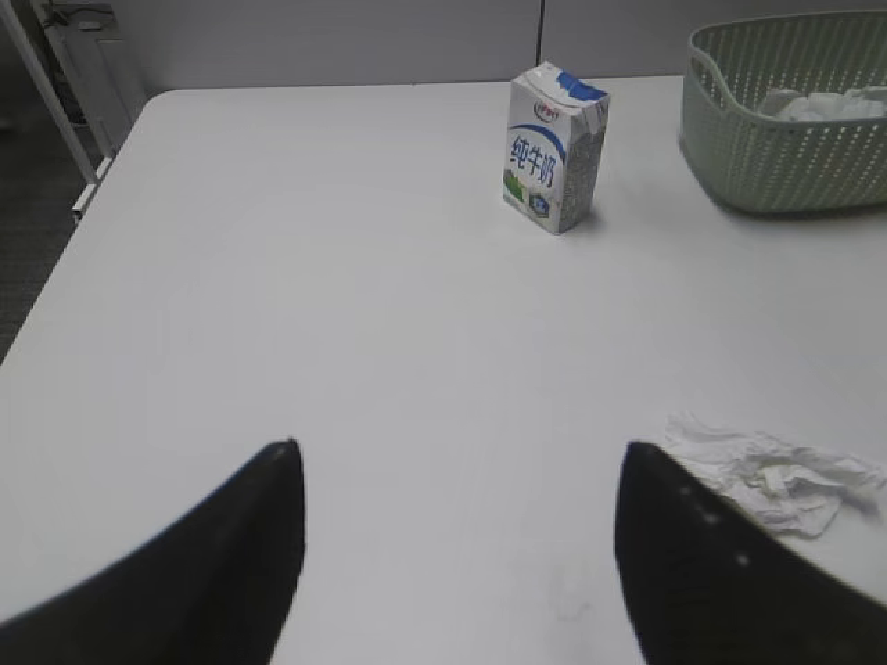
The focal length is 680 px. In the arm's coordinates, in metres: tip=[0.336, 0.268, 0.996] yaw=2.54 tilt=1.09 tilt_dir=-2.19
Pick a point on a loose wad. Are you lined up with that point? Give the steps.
Loose wad: at (769, 470)
Where the gripper would land if lowered vertically: below the image
Offset right in the image ≈ 0.174 m
Offset up in the image ≈ 0.127 m
Image right, in the arm's axes = (cos(yaw), sin(yaw)) = (cos(2.54), sin(2.54)) = (-0.824, 0.566)
Image up, in the arm's axes = (-sin(yaw), cos(yaw)) = (-0.566, -0.824)
Move = offset right × image right + offset up × image up = 0.174 × (-0.824, 0.566) + 0.127 × (-0.566, -0.824) = (-0.215, -0.006) m
New position = tip + move = (0.336, 0.268) + (-0.215, -0.006) = (0.121, 0.262) m
Length of the move = √((-0.215)² + (-0.006)²) = 0.215 m
Lined up (within 0.02 m)? 0.215 ≥ 0.02, so no
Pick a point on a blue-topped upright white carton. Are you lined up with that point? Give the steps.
Blue-topped upright white carton: at (555, 151)
Where the gripper would land if lowered vertically: below the image
Offset right in the image ≈ 0.074 m
Offset up in the image ≈ 0.344 m
Image right, in the arm's axes = (cos(yaw), sin(yaw)) = (cos(2.54), sin(2.54)) = (-0.824, 0.566)
Image up, in the arm's axes = (-sin(yaw), cos(yaw)) = (-0.566, -0.824)
Move = offset right × image right + offset up × image up = 0.074 × (-0.824, 0.566) + 0.344 × (-0.566, -0.824) = (-0.256, -0.242) m
New position = tip + move = (0.336, 0.268) + (-0.256, -0.242) = (0.080, 0.026) m
Length of the move = √((-0.256)² + (-0.242)²) = 0.352 m
Lined up (within 0.02 m)? 0.352 ≥ 0.02, so no
